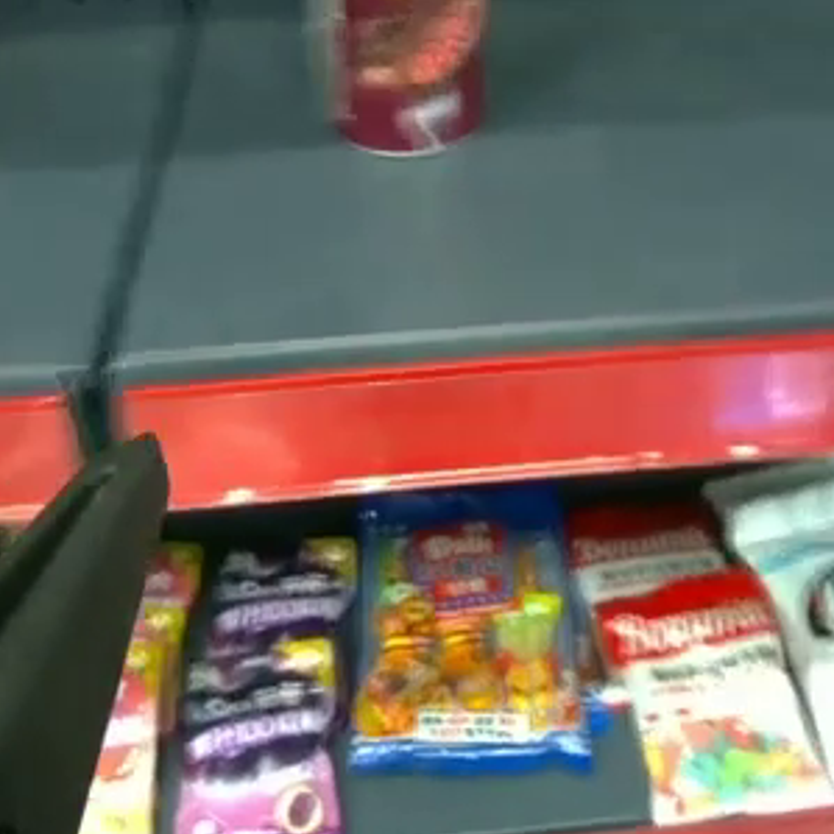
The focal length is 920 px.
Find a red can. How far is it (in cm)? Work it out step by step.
Location: (436, 101)
Edges: (327, 75), (481, 75)
Apparent span = 481 − 327 = 154 px
Real span ≈ 6.0 cm
Depth = focal length × real span / apparent span = 920 × 6.0 / 154 = 35.8 cm
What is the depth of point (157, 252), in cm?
32.1
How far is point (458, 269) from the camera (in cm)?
30.6
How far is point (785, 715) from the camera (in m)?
0.609
